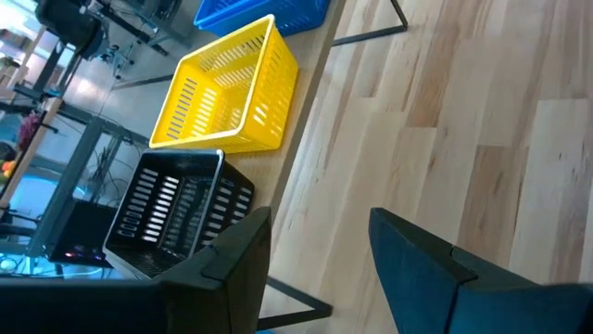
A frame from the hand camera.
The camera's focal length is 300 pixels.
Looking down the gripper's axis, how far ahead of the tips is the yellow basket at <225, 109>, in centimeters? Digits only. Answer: 28
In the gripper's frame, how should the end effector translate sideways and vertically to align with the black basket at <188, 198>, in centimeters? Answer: left 14 and down 10
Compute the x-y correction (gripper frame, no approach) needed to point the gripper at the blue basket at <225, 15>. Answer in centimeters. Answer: left 9 and up 10
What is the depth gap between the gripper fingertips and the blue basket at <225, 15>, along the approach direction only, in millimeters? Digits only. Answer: 257
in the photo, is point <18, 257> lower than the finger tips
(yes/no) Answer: yes
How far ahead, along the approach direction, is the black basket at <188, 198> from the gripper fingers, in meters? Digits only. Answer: 0.22
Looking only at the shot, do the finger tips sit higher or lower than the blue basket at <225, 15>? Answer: lower
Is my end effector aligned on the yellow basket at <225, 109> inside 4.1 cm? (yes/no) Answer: no
